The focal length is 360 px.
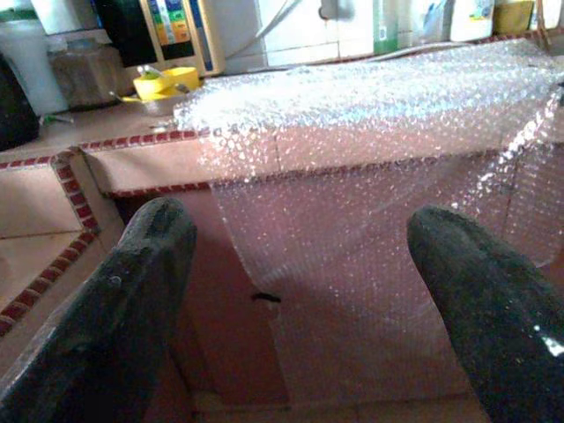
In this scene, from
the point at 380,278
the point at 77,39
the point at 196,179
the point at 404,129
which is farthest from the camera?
the point at 77,39

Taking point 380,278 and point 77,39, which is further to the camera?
point 77,39

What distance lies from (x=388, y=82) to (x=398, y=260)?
258mm

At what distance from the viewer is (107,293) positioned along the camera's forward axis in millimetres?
63

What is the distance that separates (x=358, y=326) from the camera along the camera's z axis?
24.83 inches

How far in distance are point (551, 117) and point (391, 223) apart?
223 millimetres

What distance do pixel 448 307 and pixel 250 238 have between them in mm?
456

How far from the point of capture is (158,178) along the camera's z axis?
0.494 m

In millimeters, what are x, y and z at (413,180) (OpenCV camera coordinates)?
(168, -39, 468)

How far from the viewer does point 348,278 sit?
57.0cm

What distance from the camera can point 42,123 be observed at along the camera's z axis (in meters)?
0.672

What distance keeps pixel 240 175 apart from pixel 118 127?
0.742ft

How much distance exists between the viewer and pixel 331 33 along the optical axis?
2.921 ft

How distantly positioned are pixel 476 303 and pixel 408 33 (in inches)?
38.24

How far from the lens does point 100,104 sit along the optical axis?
2.389 feet

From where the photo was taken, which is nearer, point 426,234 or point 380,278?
point 426,234

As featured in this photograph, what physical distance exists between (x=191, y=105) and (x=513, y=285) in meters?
0.505

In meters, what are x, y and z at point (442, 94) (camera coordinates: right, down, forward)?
(0.185, -0.135, 0.418)

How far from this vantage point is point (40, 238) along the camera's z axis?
1.589 ft

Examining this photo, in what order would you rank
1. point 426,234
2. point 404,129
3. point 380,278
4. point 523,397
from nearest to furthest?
point 523,397 < point 426,234 < point 404,129 < point 380,278

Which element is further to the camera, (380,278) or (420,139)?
(380,278)

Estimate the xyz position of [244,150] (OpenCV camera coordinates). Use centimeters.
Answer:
(-5.1, -7.6, 45.2)

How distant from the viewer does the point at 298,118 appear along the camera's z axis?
435mm
